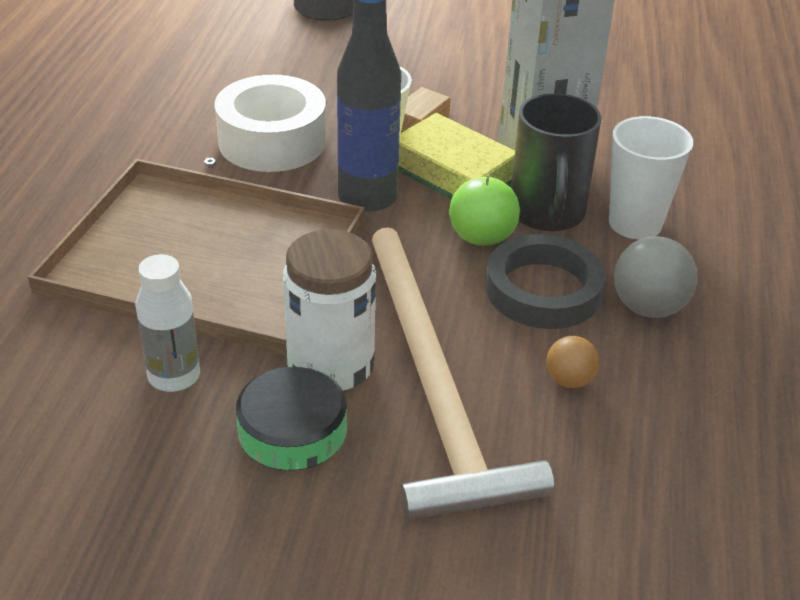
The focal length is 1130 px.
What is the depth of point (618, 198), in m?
1.07
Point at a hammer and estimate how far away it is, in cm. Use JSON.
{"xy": [448, 412], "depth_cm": 87.6}
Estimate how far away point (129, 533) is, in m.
0.81
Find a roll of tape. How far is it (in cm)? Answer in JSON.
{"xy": [542, 306], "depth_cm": 97.6}
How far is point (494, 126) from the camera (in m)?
1.24
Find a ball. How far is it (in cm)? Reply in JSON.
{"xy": [655, 277], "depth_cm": 95.8}
